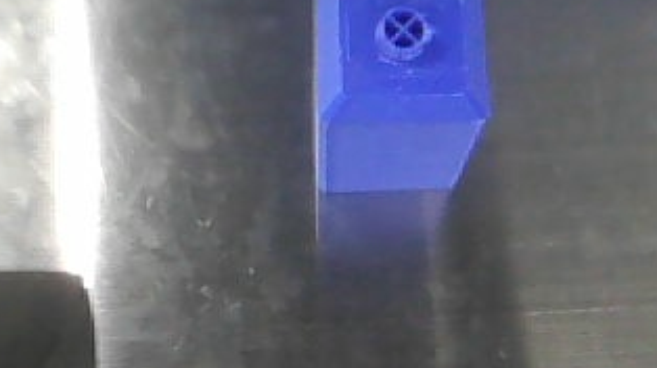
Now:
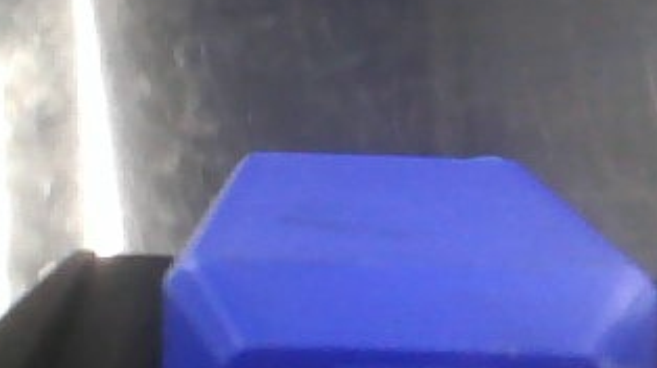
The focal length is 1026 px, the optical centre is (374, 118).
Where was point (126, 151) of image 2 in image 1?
[112, 162]
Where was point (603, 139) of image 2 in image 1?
[615, 179]
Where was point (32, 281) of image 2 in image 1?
hidden
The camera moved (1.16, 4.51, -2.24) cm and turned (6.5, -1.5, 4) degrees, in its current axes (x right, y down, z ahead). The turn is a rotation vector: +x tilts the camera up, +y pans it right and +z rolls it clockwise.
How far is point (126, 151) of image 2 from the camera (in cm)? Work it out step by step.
Match in image 1: (112, 162)
Lens distortion: small
Corrected for the turn = (112, 162) rotated by (-6.5, 1.5, -4) degrees = (145, 296)
Shift in y = 296 - 151 = 145 px
Pixels from centre = 296 - 118 = 178 px
Depth = (focal length * move down - pixels from centre * move ahead) / shift = (1026 * 4.51 - 178 * (-2.24)) / 145 = (4627.26 - (-398.72)) / 145 = 5025.98 / 145 = 34.7 cm
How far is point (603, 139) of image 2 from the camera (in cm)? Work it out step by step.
Match in image 1: (615, 179)
Lens distortion: small
Corrected for the turn = (615, 179) rotated by (-6.5, 1.5, -4) degrees = (655, 279)
Shift in y = 279 - 139 = 140 px
Pixels from centre = 279 - 118 = 161 px
Depth = (focal length * move down - pixels from centre * move ahead) / shift = (1026 * 4.51 - 161 * (-2.24)) / 140 = (4627.26 - (-360.64)) / 140 = 4987.9 / 140 = 35.6 cm
